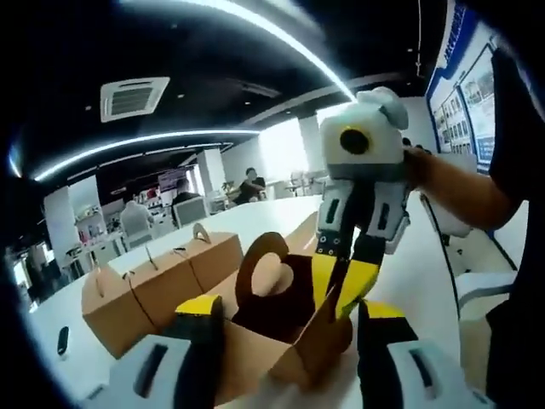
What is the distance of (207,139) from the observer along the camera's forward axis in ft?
14.545

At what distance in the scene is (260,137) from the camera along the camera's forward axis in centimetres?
490.4

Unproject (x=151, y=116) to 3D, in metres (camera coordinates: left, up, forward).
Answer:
(2.432, 1.854, 2.134)

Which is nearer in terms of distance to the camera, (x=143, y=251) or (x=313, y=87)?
(x=143, y=251)

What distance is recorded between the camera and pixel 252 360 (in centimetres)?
6.7

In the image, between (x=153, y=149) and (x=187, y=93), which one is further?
(x=153, y=149)

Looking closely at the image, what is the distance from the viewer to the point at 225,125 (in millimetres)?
4072

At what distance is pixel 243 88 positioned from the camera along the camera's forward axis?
2582 mm

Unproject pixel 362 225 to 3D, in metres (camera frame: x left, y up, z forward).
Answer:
(-0.075, -0.006, 0.165)

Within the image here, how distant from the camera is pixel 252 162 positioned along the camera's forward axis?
16.928 feet

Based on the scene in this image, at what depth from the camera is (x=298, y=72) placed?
8.010ft

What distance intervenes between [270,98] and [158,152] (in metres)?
3.232

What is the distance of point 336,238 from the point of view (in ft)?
0.466

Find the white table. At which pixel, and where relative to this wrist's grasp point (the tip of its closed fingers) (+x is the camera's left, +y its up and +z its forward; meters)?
(426, 280), offset (-0.197, -0.035, 0.057)

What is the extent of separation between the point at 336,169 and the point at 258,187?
3284 millimetres

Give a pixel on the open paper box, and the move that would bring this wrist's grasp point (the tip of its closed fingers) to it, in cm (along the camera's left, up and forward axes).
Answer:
[255,354], offset (1.3, -1.8, -5.3)

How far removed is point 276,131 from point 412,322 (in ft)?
17.043

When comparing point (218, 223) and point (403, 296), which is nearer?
point (403, 296)

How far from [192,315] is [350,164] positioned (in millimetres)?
161
